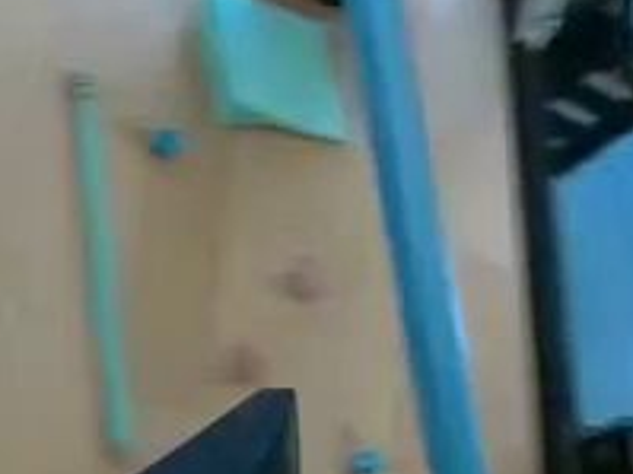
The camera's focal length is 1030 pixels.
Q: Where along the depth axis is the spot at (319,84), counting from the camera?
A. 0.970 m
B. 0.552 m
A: B
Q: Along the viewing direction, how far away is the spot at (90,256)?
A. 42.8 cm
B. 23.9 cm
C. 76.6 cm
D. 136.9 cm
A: A
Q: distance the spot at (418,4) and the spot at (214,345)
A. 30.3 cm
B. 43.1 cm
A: A
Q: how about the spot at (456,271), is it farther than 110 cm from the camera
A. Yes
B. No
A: B
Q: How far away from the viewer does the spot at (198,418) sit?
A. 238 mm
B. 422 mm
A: B
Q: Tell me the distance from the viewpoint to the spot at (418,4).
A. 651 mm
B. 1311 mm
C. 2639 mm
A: A
